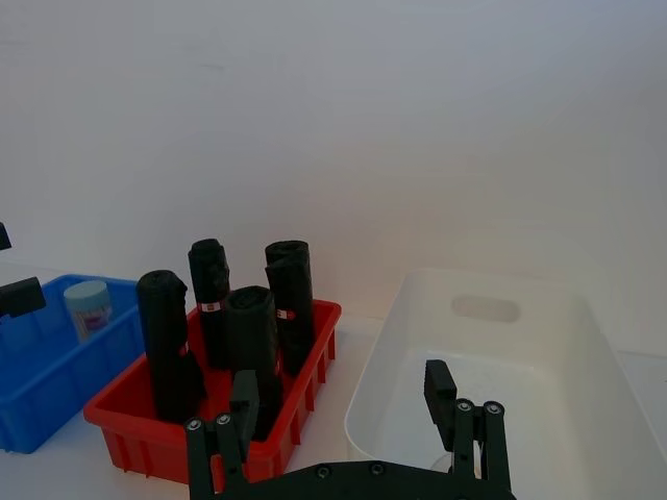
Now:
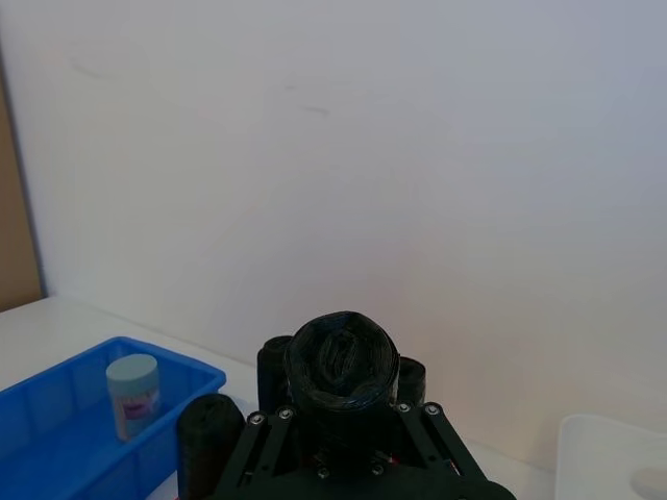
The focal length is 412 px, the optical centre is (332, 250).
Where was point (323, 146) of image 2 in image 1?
[222, 98]
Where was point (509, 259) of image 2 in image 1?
[367, 172]
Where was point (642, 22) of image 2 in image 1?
out of view
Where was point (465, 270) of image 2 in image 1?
[339, 184]
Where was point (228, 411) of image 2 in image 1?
[171, 277]
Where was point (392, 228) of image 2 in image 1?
[283, 159]
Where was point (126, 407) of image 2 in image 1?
[86, 320]
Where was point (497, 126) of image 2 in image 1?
[347, 74]
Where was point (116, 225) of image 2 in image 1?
[42, 186]
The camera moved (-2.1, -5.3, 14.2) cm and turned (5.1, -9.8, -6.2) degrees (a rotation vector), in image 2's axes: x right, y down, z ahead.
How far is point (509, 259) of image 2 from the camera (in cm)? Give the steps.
In image 1: (367, 172)
Lens distortion: small
With the camera's turn undone = (367, 172) rotated by (-5.1, 9.8, 6.2) degrees = (445, 216)
Parallax in x = 445 - 509 = -64 px
Pixels from centre = 445 - 332 = 113 px
Depth = (focal length * move right - pixels from centre * move ahead) / parallax = (412 * (-2.1) - 113 * 14.2) / (-64) = (-865.2 - 1604.6) / (-64) = -2469.8 / (-64) = 38.6 cm
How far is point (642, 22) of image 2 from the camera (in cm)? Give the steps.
In image 1: out of view, so can't triangulate
Depth ~ 29.9 cm
